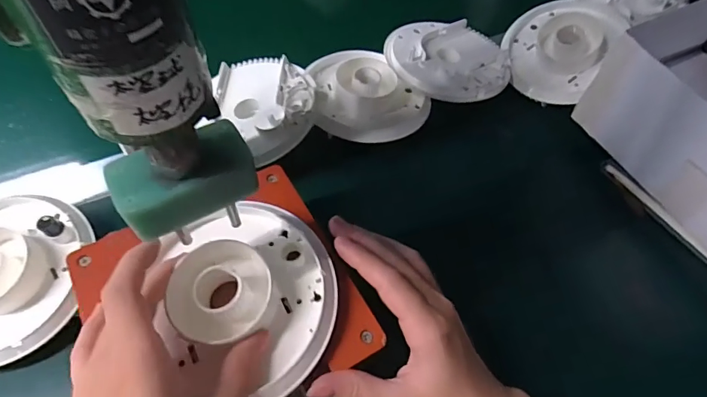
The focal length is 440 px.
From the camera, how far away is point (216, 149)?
192 millimetres

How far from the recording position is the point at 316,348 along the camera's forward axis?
0.800 ft

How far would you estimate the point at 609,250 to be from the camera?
408mm

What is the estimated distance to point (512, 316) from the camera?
484 millimetres

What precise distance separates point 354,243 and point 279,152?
139mm

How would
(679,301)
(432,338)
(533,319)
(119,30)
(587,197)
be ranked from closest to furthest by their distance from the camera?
(119,30)
(432,338)
(679,301)
(587,197)
(533,319)

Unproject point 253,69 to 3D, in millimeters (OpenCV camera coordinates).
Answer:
(-92, -119, 407)

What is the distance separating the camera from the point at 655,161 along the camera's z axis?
33.9cm

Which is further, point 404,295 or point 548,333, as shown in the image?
point 548,333

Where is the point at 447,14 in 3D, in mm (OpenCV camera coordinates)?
(238, -468, 1118)

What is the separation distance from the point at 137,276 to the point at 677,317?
398mm

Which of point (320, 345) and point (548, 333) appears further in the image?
point (548, 333)

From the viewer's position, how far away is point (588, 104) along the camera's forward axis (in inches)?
15.01

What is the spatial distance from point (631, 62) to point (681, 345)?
22.8 cm

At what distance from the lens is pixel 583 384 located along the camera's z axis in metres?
0.421

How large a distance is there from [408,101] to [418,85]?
0.82 inches

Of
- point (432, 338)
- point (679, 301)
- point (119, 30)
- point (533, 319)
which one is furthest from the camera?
point (533, 319)

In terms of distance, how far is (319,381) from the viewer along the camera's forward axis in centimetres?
23.5

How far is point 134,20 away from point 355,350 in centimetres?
20.3

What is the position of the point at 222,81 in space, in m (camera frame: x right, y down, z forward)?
(-0.122, -0.109, 0.409)

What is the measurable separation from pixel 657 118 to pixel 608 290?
0.168 metres

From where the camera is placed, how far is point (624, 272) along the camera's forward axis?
396 mm

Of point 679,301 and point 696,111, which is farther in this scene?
point 679,301
